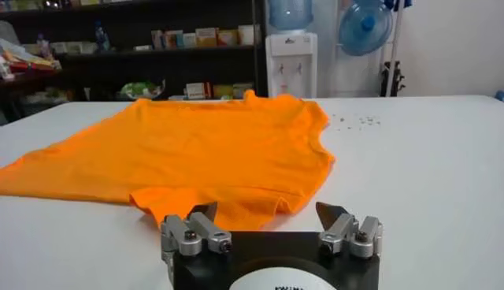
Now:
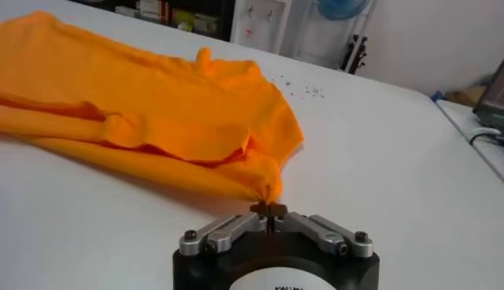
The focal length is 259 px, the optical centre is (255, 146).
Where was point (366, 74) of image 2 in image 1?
[409, 94]
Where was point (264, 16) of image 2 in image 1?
[295, 69]
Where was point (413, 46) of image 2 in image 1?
[452, 55]
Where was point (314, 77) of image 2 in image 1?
[363, 108]
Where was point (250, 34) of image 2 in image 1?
[285, 88]
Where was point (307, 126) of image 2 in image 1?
[372, 151]
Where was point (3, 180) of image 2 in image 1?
[141, 240]
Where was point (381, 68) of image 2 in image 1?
[424, 85]
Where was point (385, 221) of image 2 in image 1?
[492, 225]
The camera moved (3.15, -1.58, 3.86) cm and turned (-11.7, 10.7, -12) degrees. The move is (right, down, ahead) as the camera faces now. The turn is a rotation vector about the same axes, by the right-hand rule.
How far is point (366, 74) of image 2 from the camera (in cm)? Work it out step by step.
Match in image 1: (409, 94)
Lens distortion: small
Corrected for the turn = (409, 94) rotated by (11.7, -10.7, 12) degrees = (367, 72)
Shift in y = 72 - 74 = -2 px, too small to triangulate
Estimated depth ≈ 189.6 cm
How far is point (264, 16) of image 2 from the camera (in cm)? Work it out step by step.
Match in image 1: (295, 69)
Lens distortion: small
Corrected for the turn = (295, 69) rotated by (11.7, -10.7, 12) degrees = (270, 15)
Shift in x = 270 - 264 = 6 px, too small to triangulate
Estimated depth ≈ 142.1 cm
